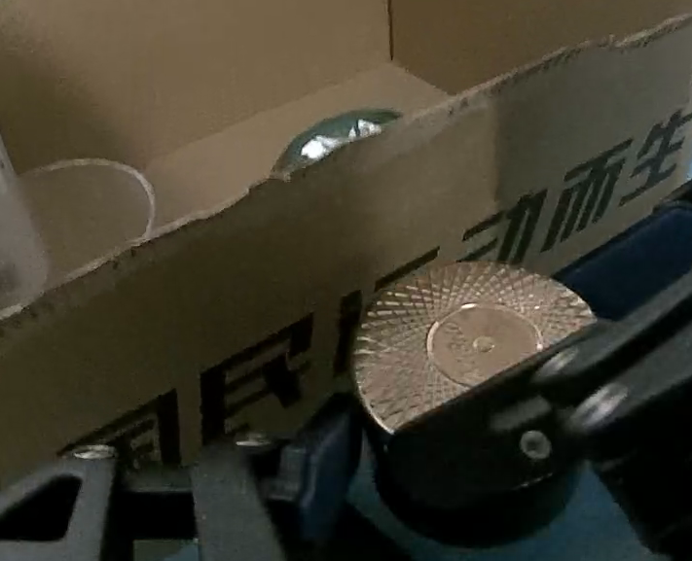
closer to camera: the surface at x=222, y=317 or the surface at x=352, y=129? surface at x=222, y=317
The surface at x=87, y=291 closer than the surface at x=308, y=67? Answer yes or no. Yes.
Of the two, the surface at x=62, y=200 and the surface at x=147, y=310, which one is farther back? surface at x=62, y=200
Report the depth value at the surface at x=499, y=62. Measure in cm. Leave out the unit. 34.0
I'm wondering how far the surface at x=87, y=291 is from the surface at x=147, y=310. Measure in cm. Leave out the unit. 1.6
